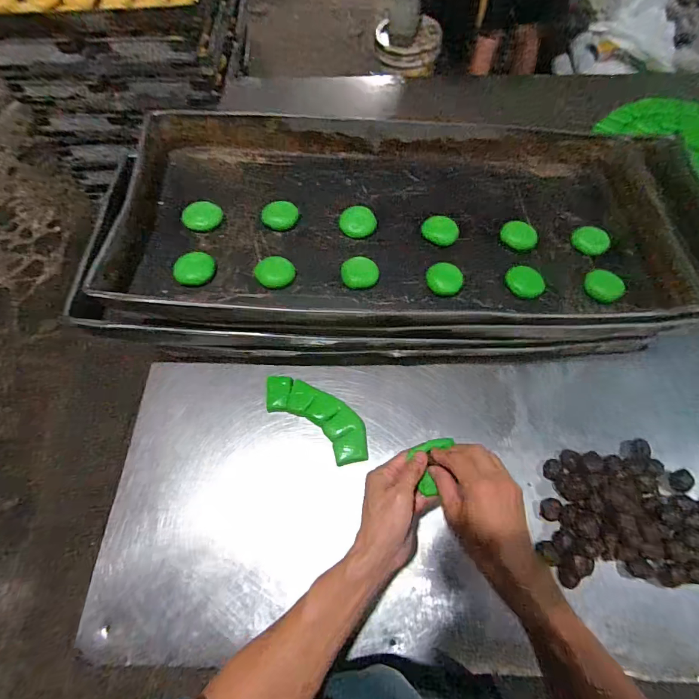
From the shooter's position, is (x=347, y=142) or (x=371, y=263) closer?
(x=371, y=263)

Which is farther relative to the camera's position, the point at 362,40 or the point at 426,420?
the point at 362,40

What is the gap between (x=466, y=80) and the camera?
166.7 centimetres

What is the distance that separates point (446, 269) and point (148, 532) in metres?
0.554

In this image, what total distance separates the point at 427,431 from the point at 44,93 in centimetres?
160.5

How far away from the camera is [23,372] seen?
0.495 metres

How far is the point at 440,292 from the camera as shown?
0.563 metres

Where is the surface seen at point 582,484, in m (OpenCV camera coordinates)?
(0.325, 0.189, 0.531)

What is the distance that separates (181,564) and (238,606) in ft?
0.313

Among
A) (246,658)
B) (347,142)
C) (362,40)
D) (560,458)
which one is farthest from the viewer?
(362,40)

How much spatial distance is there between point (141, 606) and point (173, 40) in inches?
65.05

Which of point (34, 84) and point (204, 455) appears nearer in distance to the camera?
point (204, 455)

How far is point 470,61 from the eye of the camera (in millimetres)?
1615

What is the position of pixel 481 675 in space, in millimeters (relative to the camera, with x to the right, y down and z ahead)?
(156, 386, 449)

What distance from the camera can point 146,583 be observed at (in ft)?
1.672

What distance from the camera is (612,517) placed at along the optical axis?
19.95 inches

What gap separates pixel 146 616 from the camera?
0.495 m

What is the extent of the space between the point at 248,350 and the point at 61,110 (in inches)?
51.86

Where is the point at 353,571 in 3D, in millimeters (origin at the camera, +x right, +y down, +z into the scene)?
(4, 209, 361)

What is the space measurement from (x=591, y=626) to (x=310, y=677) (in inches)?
14.25

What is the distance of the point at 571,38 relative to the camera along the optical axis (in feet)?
5.987

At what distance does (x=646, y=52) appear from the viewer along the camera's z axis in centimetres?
185.0

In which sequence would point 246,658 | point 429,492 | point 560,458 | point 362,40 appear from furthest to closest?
point 362,40
point 560,458
point 429,492
point 246,658
